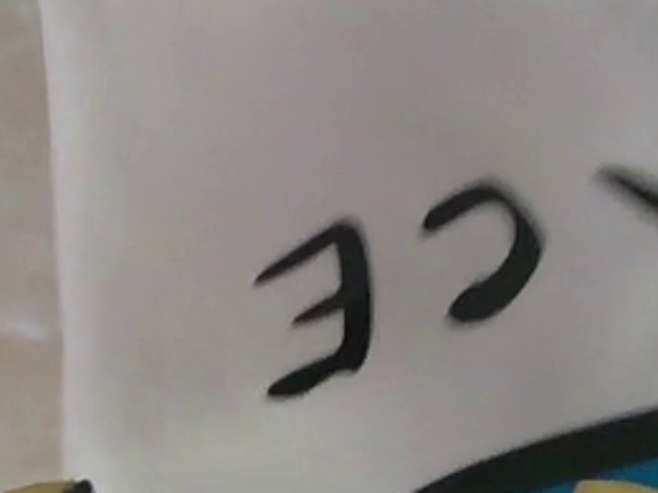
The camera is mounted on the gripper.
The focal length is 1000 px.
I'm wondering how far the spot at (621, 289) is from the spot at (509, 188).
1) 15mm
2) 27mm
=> 2
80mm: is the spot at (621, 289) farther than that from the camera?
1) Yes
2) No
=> 1
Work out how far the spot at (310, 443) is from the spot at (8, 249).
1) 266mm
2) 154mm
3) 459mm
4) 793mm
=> 2
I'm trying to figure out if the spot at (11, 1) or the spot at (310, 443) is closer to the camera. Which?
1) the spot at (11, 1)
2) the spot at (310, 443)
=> 2
